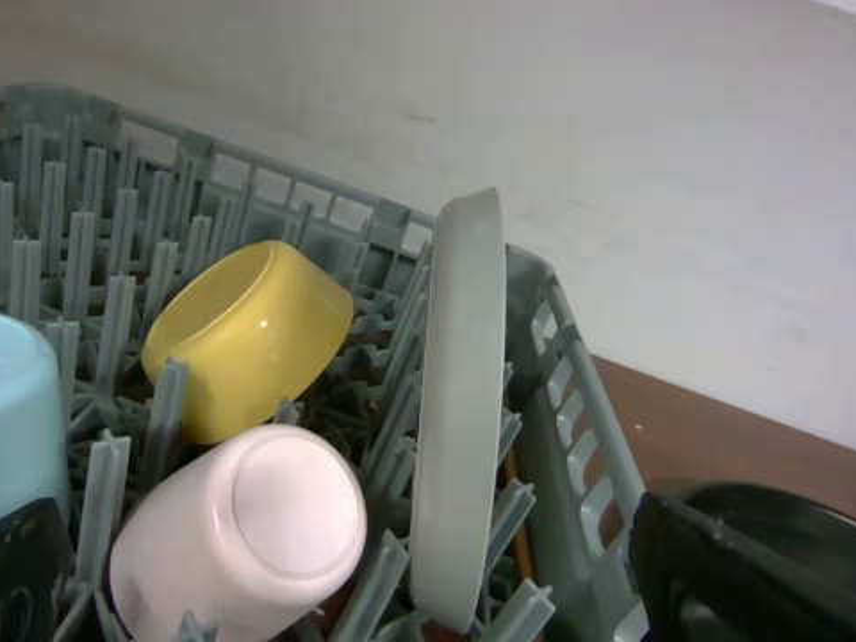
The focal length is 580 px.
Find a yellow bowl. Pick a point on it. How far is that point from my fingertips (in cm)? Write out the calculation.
Where the fingertips would meet: at (348, 527), depth ≈ 9.5 cm
Yellow bowl: at (255, 321), depth ≈ 26.6 cm
Ahead = object depth - fingertip depth = 26.6 - 9.5 = 17.1 cm
Right of the fingertips ≈ -4.4 cm
Down from the fingertips ≈ -3.4 cm
Total distance = sqrt(ahead^2 + right^2 + down^2) = sqrt(17.1^2 + (-4.4)^2 + (-3.4)^2) = 18.0 cm
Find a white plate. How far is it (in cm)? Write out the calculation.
Position in the image: (457, 437)
Edge pixels: (422, 406), (500, 412)
Span in the image = sqrt((500 - 422)^2 + (412 - 406)^2) = 78 px
True span ≈ 2.4 cm
Distance from the camera = focal length * true span / span in the image = 580 * 2.4 / 78 = 17.8 cm
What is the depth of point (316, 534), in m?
0.18
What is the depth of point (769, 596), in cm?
6.5
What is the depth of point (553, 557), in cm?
29.9
